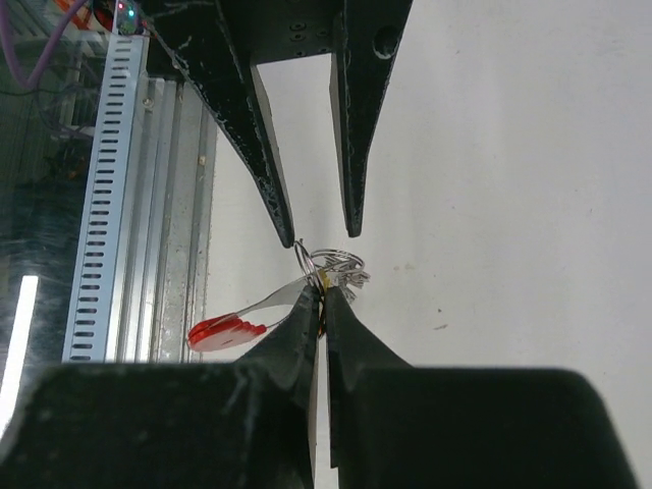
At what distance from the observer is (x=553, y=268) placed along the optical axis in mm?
417

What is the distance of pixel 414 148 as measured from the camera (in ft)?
1.427

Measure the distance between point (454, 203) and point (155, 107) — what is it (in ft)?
1.109

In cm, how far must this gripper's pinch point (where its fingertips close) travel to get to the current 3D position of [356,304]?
24.9

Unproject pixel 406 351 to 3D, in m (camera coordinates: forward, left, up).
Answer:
(0.387, -0.078, -0.102)

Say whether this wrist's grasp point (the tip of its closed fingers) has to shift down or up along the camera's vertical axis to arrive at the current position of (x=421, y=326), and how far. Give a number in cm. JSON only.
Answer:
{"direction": "down", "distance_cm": 6.1}

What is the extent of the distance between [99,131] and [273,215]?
0.359 metres

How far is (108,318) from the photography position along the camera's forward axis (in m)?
0.374

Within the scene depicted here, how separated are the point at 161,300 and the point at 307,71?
29.1 centimetres

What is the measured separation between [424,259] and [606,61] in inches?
13.66

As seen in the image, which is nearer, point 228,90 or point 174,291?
point 228,90

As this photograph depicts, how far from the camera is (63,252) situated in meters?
0.385

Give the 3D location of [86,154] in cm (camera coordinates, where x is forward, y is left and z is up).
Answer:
(41.1, 25.2, 9.7)

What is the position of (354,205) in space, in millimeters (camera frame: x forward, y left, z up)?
(153, -10, 16)

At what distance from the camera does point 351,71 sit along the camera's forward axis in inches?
4.59

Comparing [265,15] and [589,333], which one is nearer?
[265,15]

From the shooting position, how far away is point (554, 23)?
486mm

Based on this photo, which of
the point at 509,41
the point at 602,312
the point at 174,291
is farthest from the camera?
the point at 509,41

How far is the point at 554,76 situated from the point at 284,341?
0.522 meters

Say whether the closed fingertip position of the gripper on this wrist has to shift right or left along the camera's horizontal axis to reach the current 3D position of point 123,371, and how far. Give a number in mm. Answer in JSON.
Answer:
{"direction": "left", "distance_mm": 16}

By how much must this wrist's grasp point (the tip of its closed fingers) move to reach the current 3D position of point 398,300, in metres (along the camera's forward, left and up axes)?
(0.248, -0.073, -0.035)

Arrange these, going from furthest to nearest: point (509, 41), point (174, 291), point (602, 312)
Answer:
point (509, 41) > point (602, 312) > point (174, 291)

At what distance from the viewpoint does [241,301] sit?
38.4 centimetres

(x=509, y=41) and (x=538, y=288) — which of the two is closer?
(x=538, y=288)

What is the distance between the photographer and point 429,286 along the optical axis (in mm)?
402

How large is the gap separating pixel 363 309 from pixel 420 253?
8.3cm

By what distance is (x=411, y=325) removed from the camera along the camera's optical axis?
39.3 cm
